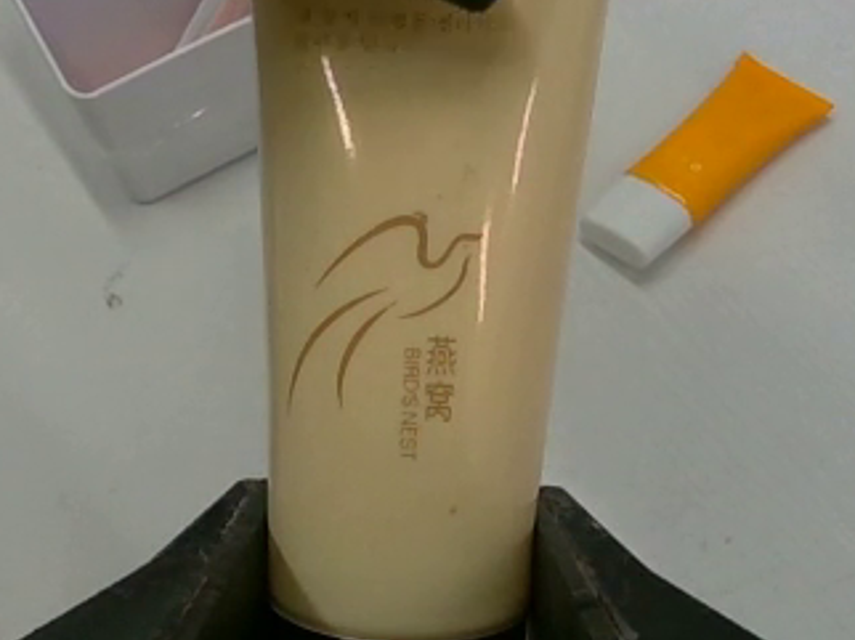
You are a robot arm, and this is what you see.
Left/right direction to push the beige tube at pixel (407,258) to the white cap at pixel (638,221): right.
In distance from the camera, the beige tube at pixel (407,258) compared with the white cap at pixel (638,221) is closer.
